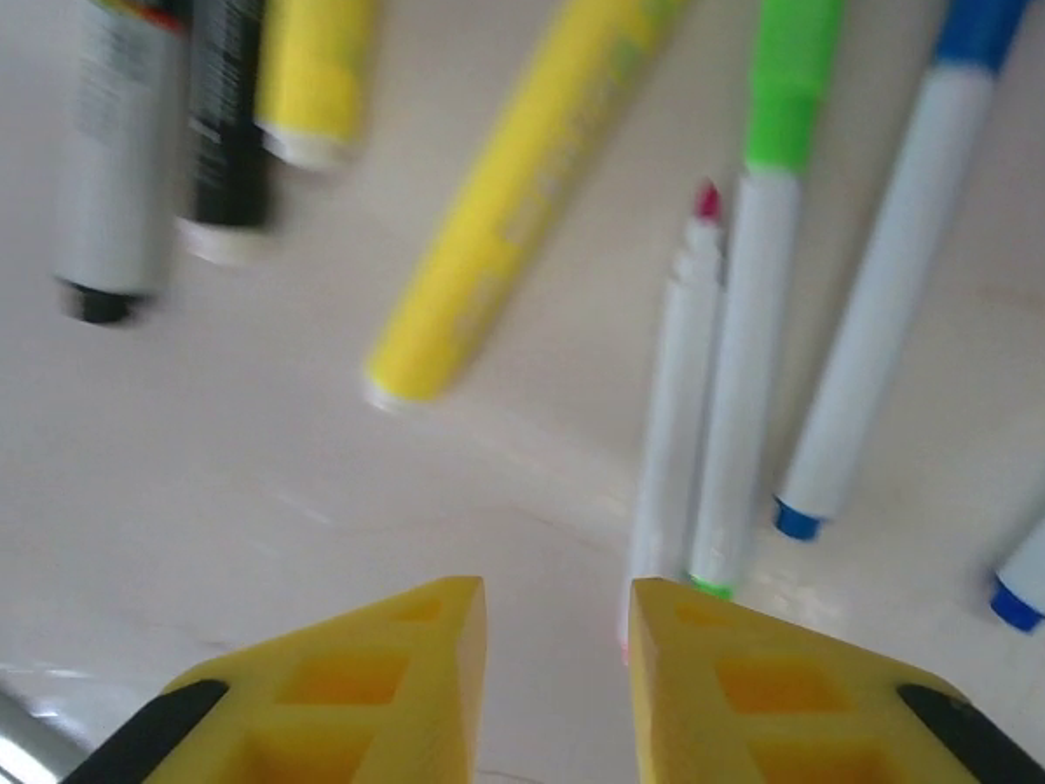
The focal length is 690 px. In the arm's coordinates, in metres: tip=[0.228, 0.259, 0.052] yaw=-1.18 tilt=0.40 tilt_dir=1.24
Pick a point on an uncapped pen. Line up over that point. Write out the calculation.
Uncapped pen: at (677, 418)
Going straight down, the gripper lands at: (618, 505)
Gap right in the picture ~ 0.010 m
Gap up in the picture ~ 0.017 m
Picture right, in the arm's axes = (cos(yaw), sin(yaw)) = (cos(-1.18), sin(-1.18)) = (0.381, -0.925)
Picture up, in the arm's axes = (-sin(yaw), cos(yaw)) = (0.925, 0.381)
Move = gap right * picture right + gap up * picture up = 0.010 * (0.381, -0.925) + 0.017 * (0.925, 0.381) = (0.020, -0.003) m
New position = tip + move = (0.228, 0.259) + (0.020, -0.003) = (0.248, 0.256) m
Length of the move = sqrt(0.020**2 + (-0.003)**2) = 0.02022 m
Lined up before the move (within 0.02 m)? 0.02022 >= 0.02, so no
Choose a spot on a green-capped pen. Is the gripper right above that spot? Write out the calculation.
Green-capped pen: at (752, 383)
Going straight down, the gripper lands at: (618, 505)
Gap right in the picture ~ 0.022 m
Gap up in the picture ~ 0.025 m
Picture right, in the arm's axes = (cos(yaw), sin(yaw)) = (cos(-1.18), sin(-1.18)) = (0.381, -0.925)
Picture up, in the arm's axes = (-sin(yaw), cos(yaw)) = (0.925, 0.381)
Move = gap right * picture right + gap up * picture up = 0.022 * (0.381, -0.925) + 0.025 * (0.925, 0.381) = (0.032, -0.011) m
New position = tip + move = (0.228, 0.259) + (0.032, -0.011) = (0.260, 0.248) m
Length of the move = sqrt(0.032**2 + (-0.011)**2) = 0.034 m
Lined up (within 0.02 m)? 0.034 >= 0.02, so no
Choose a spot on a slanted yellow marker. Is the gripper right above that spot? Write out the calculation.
Slanted yellow marker: at (525, 182)
Going straight down, the gripper lands at: (618, 505)
Gap right in the picture ~ -0.014 m
Gap up in the picture ~ 0.058 m
Picture right, in the arm's axes = (cos(yaw), sin(yaw)) = (cos(-1.18), sin(-1.18)) = (0.381, -0.925)
Picture up, in the arm's axes = (-sin(yaw), cos(yaw)) = (0.925, 0.381)
Move = gap right * picture right + gap up * picture up = -0.014 * (0.381, -0.925) + 0.058 * (0.925, 0.381) = (0.048, 0.035) m
New position = tip + move = (0.228, 0.259) + (0.048, 0.035) = (0.276, 0.294) m
Length of the move = sqrt(0.048**2 + 0.035**2) = 0.059 m
Lined up (within 0.02 m)? 0.059 >= 0.02, so no
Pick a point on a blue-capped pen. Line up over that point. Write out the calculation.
Blue-capped pen: at (887, 295)
Going straight down, the gripper lands at: (618, 505)
Gap right in the picture ~ 0.042 m
Gap up in the picture ~ 0.041 m
Picture right, in the arm's axes = (cos(yaw), sin(yaw)) = (cos(-1.18), sin(-1.18)) = (0.381, -0.925)
Picture up, in the arm's axes = (-sin(yaw), cos(yaw)) = (0.925, 0.381)
Move = gap right * picture right + gap up * picture up = 0.042 * (0.381, -0.925) + 0.041 * (0.925, 0.381) = (0.054, -0.023) m
New position = tip + move = (0.228, 0.259) + (0.054, -0.023) = (0.282, 0.236) m
Length of the move = sqrt(0.054**2 + (-0.023)**2) = 0.059 m
Lined up before the move (within 0.02 m)? 0.059 >= 0.02, so no
